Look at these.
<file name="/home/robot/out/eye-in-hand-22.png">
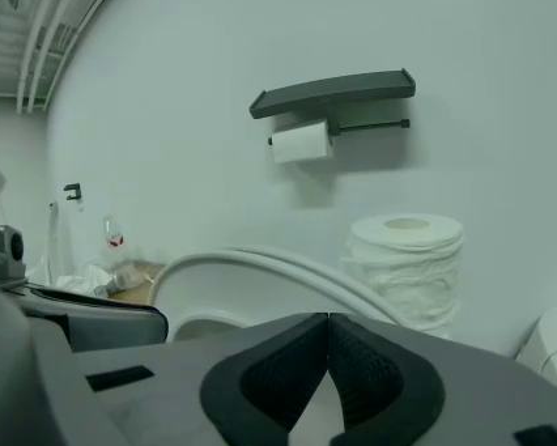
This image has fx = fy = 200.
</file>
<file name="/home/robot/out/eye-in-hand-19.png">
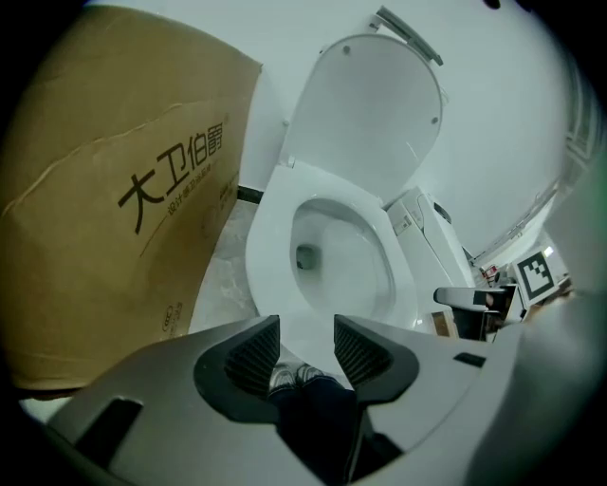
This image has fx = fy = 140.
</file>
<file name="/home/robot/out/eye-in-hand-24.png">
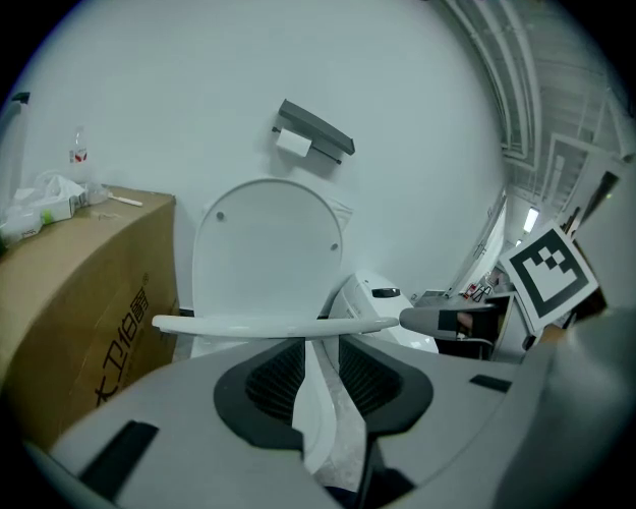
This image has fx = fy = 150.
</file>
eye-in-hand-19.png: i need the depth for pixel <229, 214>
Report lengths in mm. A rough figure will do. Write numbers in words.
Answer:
six hundred eighty-eight millimetres
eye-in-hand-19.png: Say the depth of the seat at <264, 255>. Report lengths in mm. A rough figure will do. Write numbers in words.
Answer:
one hundred eighty-three millimetres
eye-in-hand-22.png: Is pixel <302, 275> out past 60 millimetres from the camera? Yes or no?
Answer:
yes
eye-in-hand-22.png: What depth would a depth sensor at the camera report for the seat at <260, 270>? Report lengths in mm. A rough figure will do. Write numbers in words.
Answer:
one hundred fifty-three millimetres
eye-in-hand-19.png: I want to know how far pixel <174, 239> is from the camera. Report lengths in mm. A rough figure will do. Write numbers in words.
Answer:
two hundred thirty-seven millimetres
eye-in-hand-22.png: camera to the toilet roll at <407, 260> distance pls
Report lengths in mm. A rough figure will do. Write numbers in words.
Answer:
one hundred twenty millimetres
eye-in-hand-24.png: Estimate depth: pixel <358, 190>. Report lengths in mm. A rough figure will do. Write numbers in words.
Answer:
six hundred sixty-one millimetres
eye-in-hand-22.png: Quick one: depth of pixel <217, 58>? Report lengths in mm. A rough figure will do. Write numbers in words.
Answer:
four hundred thirty-two millimetres
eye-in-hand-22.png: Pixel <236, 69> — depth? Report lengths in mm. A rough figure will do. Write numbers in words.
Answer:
four hundred seventeen millimetres
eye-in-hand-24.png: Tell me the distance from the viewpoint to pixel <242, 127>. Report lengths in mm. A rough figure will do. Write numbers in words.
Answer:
three hundred ninety-three millimetres
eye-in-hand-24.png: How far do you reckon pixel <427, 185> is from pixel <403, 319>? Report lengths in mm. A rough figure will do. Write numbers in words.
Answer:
nine hundred ninety-eight millimetres
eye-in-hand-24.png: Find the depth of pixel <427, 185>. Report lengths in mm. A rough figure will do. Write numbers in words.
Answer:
seven hundred eighty-two millimetres
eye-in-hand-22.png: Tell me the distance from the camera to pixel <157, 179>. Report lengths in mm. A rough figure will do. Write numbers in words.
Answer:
six hundred twenty-eight millimetres
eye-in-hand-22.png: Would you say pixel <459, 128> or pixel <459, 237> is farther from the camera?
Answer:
pixel <459, 128>
